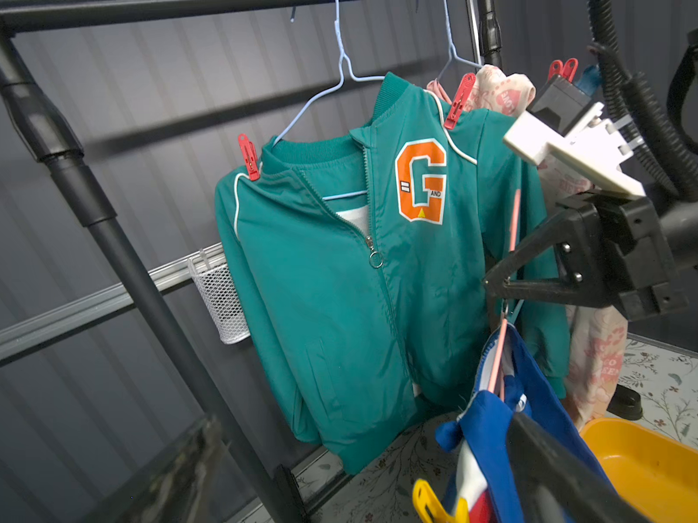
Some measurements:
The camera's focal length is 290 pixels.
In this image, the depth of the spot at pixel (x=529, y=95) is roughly thirteen inches.
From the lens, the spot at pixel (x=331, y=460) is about twenty-four inches away.
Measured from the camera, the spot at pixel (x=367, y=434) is sixteen inches away.
